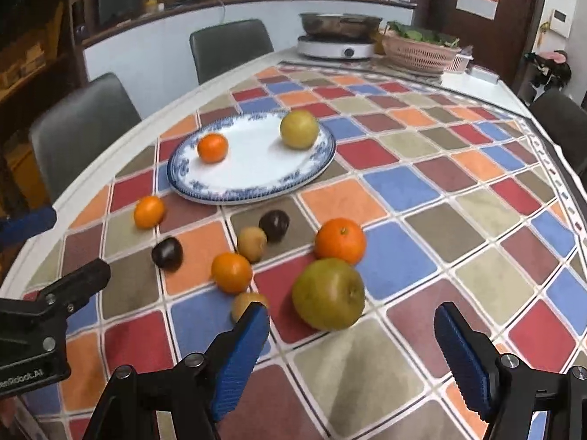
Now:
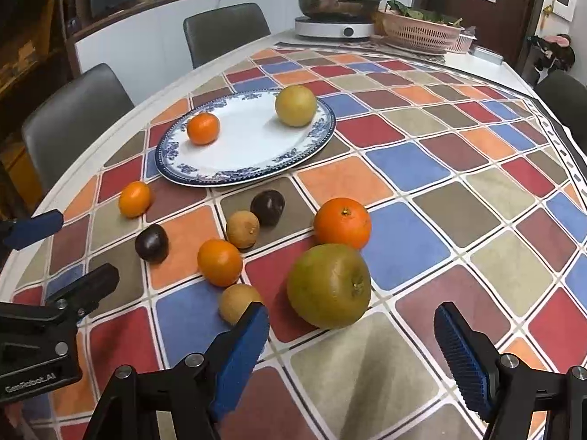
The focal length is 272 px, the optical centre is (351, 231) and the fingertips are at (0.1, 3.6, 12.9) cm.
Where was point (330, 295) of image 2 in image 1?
[329, 303]
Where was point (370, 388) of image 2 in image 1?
[363, 385]
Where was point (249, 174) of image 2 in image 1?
[256, 193]
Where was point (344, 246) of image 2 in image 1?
[341, 261]
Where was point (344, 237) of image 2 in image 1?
[341, 253]
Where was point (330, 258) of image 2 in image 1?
[330, 270]
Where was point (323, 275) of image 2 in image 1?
[323, 285]
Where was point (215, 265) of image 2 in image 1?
[228, 275]
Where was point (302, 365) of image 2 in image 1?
[304, 363]
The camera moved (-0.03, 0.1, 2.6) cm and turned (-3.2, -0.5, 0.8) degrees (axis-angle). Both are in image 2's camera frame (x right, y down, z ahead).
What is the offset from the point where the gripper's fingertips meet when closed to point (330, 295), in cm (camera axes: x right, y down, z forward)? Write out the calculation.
Match in image 1: (329, 303)
Lens distortion: small
Without the rotation = (329, 303) rotated by (3.2, 0.5, -0.8) degrees = (333, 287)
Shift in y = 287 - 295 = -8 px, too small to triangulate
Depth by eye ≈ 13.3 cm
Right of the camera = (x - centre x) · depth / focal length = (330 - 351) · 13.3 / 272 = -1.0 cm
Down from the camera = (y - centre y) · depth / focal length = (295 - 231) · 13.3 / 272 = 3.1 cm
Offset = (right, down, depth) - fingertips = (-1.0, 3.1, 13.3) - (0.1, 3.6, 12.9) = (-1.1, -0.5, 0.4) cm
Between the fingers? yes
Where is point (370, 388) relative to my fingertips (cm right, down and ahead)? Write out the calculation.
Match in image 1: (363, 385)
Lens distortion: large, but it mostly cancels out here
Without the rotation = (363, 385) rotated by (3.2, 0.5, -0.8) degrees = (367, 365)
Shift in y = 365 - 388 = -23 px
Pixels from centre = 365 - 231 = 134 px
Depth = (focal length · move down - pixels from centre · move ahead) / shift = (272 · 0.1 - 134 · 2.6) / (-23) = (27.2 - 348.4) / (-23) = -321.2 / (-23) = 14.0 cm
Right of the camera ≈ 1.1 cm
Down from the camera ≈ 9.2 cm
Offset = (right, down, depth) - fingertips = (1.1, 9.2, 14.0) - (0.1, 3.6, 12.9) = (1.0, 5.6, 1.1) cm
Between the fingers? no
